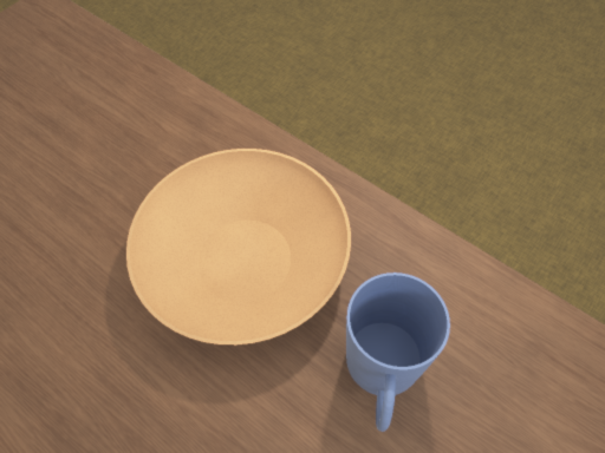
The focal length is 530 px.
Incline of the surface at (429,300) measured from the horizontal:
88 deg
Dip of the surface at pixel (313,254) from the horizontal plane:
34 deg
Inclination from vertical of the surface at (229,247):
90 deg
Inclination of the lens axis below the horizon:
59 deg
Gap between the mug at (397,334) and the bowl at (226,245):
3.1 cm
